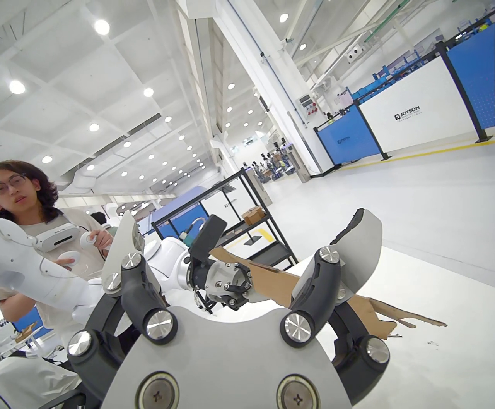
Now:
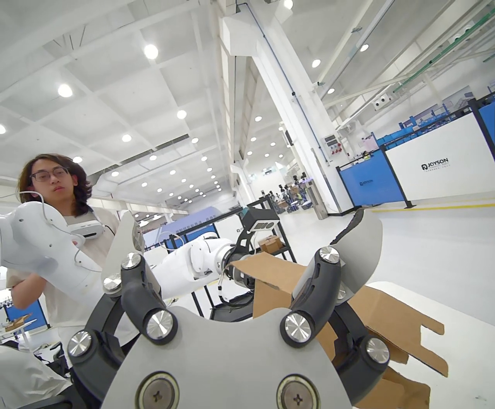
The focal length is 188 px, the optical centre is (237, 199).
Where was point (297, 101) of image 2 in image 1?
[267, 62]
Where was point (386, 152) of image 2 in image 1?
[360, 106]
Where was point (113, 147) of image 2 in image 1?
[82, 139]
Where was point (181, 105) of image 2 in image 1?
[146, 82]
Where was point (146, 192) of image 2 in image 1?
[128, 182]
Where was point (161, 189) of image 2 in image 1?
[142, 176]
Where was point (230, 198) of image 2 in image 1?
[215, 174]
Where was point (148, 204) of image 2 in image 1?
[133, 193]
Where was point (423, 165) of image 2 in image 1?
[396, 116]
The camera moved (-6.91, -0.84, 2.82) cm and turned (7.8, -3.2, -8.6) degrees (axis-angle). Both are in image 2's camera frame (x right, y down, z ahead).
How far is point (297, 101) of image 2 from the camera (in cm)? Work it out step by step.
Match in image 1: (267, 62)
Lens distortion: too large to triangulate
Depth by eye ≈ 337.5 cm
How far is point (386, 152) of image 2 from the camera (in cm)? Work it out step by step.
Match in image 1: (360, 106)
Lens distortion: too large to triangulate
Depth by eye ≈ 296.2 cm
